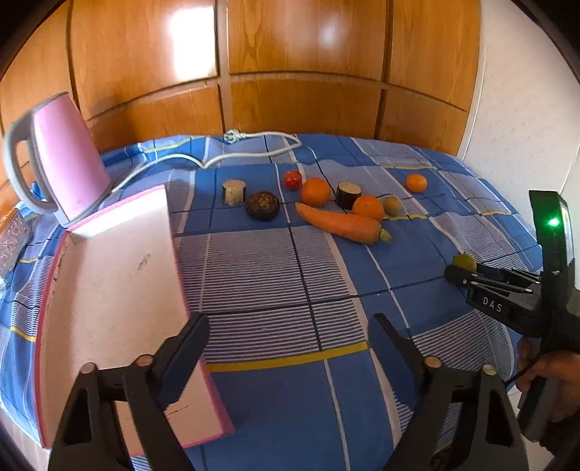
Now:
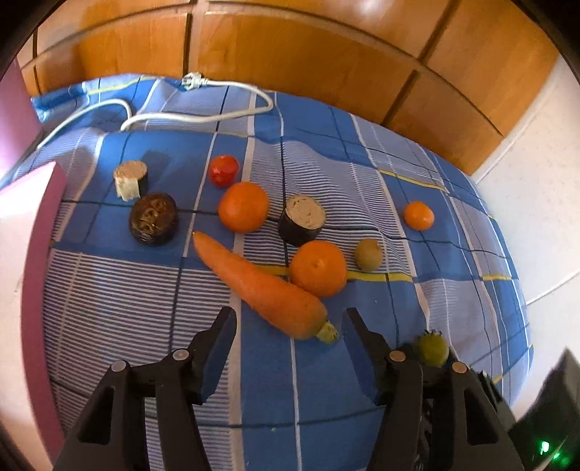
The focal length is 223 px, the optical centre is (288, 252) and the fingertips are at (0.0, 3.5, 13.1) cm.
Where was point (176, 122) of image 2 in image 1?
[242, 160]
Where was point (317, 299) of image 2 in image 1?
[373, 219]
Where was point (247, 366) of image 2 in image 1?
[348, 263]
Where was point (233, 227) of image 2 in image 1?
[314, 202]
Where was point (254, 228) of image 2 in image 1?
[324, 202]
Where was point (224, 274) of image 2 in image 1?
[319, 220]
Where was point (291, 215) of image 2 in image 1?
[344, 189]
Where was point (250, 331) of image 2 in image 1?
[342, 247]
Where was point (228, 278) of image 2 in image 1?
[323, 221]
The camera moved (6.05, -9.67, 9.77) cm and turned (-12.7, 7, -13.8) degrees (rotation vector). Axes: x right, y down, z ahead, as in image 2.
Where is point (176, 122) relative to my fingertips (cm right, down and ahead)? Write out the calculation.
In image 1: (242, 160)
Lens distortion: too large to triangulate
Depth by eye ≈ 20.5 cm
Right of the camera ≈ -13.1 cm
Down from the camera ≈ -15.2 cm
From the fingertips = (right, down, depth) − fingertips = (-13.1, -15.2, 20.5) − (0.0, 3.5, 13.1) = (-13.1, -18.7, 7.4) cm
Would closing now pinch that exact spot? no
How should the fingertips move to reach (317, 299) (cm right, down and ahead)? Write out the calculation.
In image 1: (373, 219)
Lens distortion: small
With the camera's turn undone = (373, 219) rotated by (12.7, -7, 13.8) degrees = (358, 188)
Disparity in y = 188 − 299 = -111 px
Pixels from centre = 188 − 252 = -64 px
Depth = (focal length × move down − pixels from centre × move ahead) / disparity = (223 × (-9.67) − (-64) × 9.77) / (-111) = (-2156.41 − (-625.28)) / (-111) = -1531.13 / (-111) = 13.8 cm
Right of the camera = (x − centre x) × depth / focal length = (317 − 288) × 13.8 / 223 = 1.8 cm
Down from the camera = (y − centre y) × depth / focal length = (299 − 252) × 13.8 / 223 = 2.9 cm
From the fingertips = (right, down, depth) − fingertips = (1.8, 2.9, 13.8) − (0.0, 3.5, 13.1) = (1.8, -0.6, 0.7) cm
Would closing now pinch that exact spot? maybe
